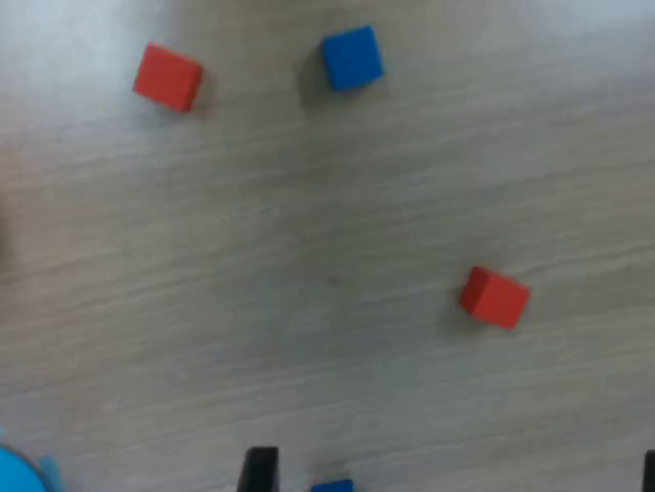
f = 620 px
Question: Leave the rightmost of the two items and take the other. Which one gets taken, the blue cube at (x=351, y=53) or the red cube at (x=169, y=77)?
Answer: the red cube

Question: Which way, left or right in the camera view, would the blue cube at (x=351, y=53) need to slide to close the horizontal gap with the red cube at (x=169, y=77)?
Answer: left

